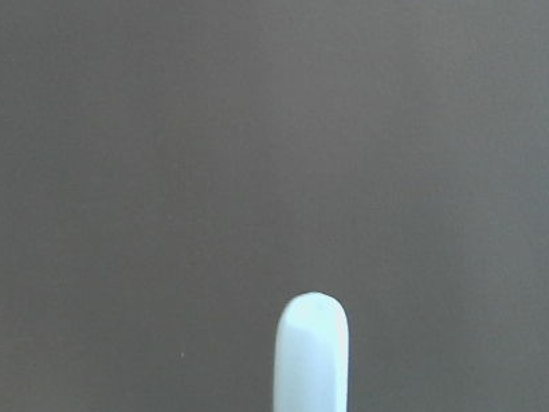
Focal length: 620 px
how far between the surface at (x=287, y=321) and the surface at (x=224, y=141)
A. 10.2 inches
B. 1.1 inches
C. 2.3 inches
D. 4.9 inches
D
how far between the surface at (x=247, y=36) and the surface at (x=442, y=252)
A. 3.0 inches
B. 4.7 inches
B
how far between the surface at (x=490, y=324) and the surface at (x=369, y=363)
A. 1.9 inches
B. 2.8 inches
A
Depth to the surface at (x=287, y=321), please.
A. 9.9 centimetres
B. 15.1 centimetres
B
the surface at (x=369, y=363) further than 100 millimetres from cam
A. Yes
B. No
A
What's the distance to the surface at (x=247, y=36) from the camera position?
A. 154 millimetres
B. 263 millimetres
B
